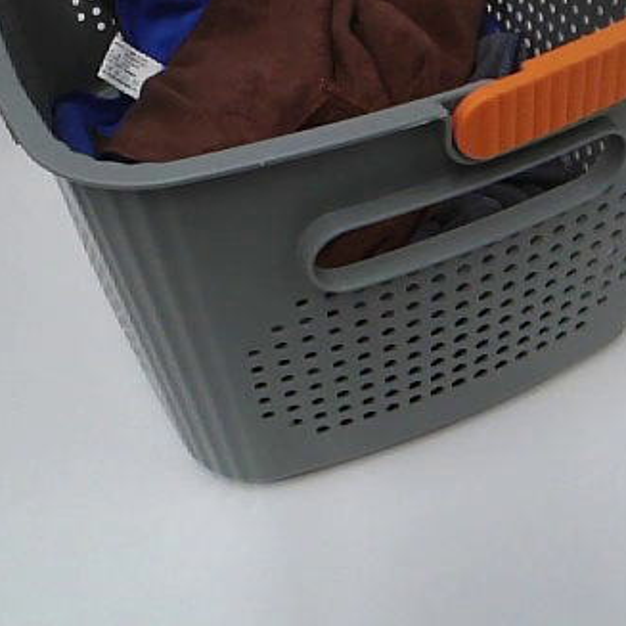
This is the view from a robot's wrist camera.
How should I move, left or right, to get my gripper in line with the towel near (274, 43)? Left
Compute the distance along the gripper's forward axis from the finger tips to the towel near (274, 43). 0.420 m
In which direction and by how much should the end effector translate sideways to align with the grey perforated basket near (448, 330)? 0.051 m right
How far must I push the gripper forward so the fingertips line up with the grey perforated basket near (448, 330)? 0.248 m
